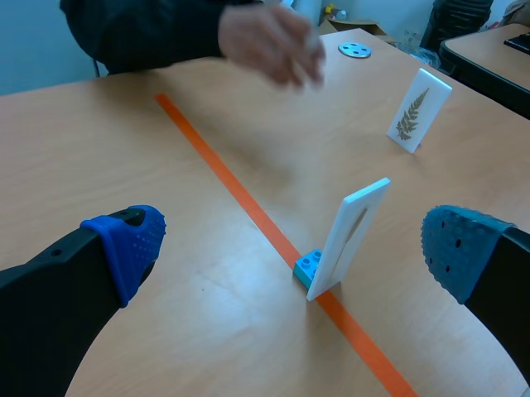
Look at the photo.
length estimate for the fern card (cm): 10.9
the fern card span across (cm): 5.5
